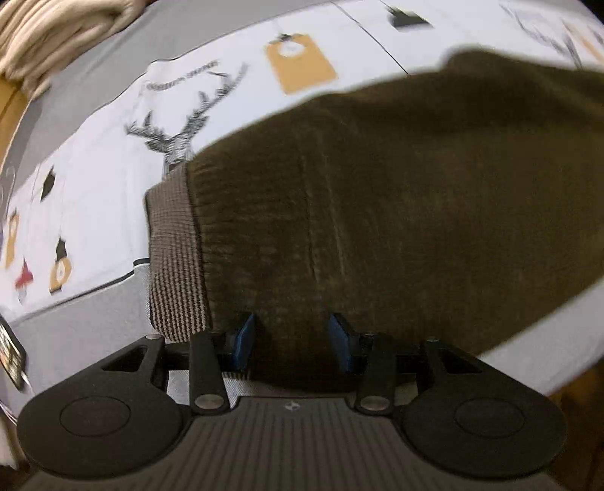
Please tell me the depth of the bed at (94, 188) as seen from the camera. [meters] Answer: ~0.289 meters.
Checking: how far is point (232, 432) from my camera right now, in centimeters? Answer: ~5.1 centimeters.
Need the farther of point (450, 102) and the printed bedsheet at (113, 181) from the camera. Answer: The printed bedsheet at (113, 181).
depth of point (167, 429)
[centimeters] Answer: ~4.9 centimeters.
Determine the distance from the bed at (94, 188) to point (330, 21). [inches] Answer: ~15.1 inches.
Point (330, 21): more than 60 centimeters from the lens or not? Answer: Nope.
